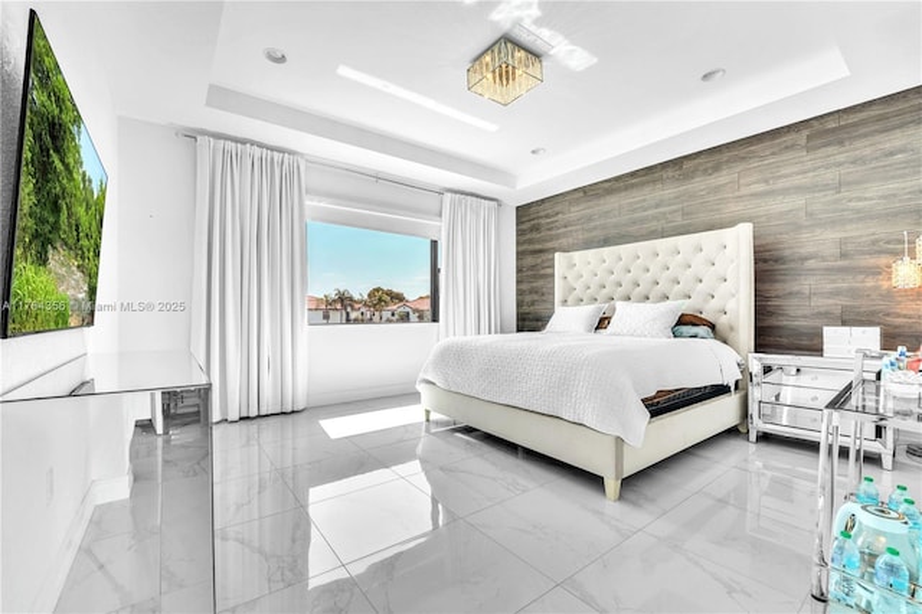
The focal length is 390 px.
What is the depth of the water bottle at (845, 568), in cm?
94.3
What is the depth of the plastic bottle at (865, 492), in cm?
103.1
